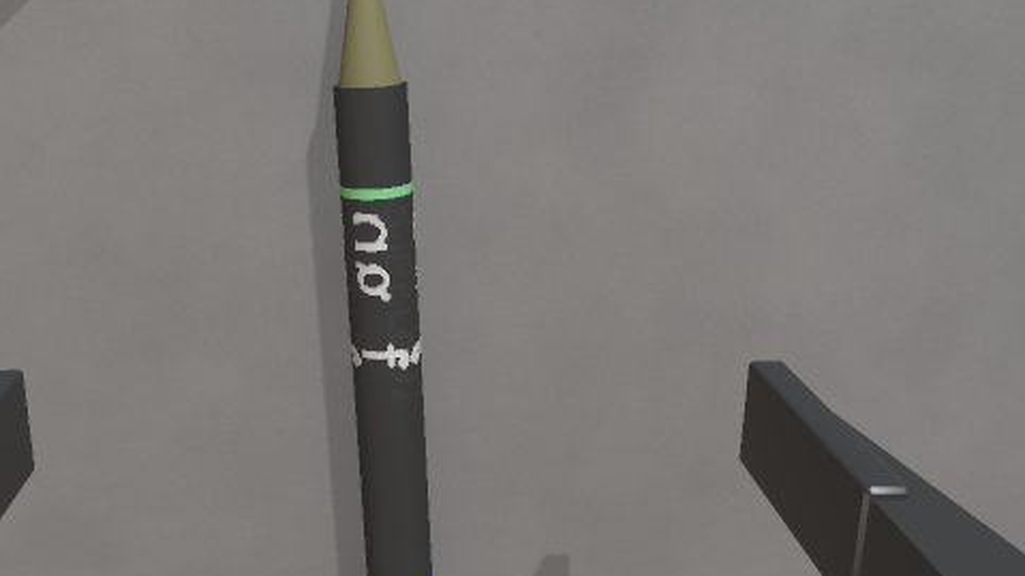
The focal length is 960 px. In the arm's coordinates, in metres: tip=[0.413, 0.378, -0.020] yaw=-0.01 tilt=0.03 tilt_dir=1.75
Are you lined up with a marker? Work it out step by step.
Marker: at (384, 322)
Where the gripper would land: (389, 354)
Gap right in the picture ≈ -0.001 m
Gap up in the picture ≈ 0.006 m
Picture right, in the arm's axes = (cos(yaw), sin(yaw)) = (cos(-0.01), sin(-0.01)) = (1.000, -0.010)
Picture up, in the arm's axes = (-sin(yaw), cos(yaw)) = (0.010, 1.000)
Move = gap right × picture right + gap up × picture up = -0.001 × (1.000, -0.010) + 0.006 × (0.010, 1.000) = (-0.001, 0.006) m
Goal = tip + move = (0.413, 0.378) + (-0.001, 0.006) = (0.412, 0.384) m
Distance to move = √((-0.001)² + 0.006²) = 0.006 m
Lined up (within 0.02 m)? 0.006 < 0.02, so yes
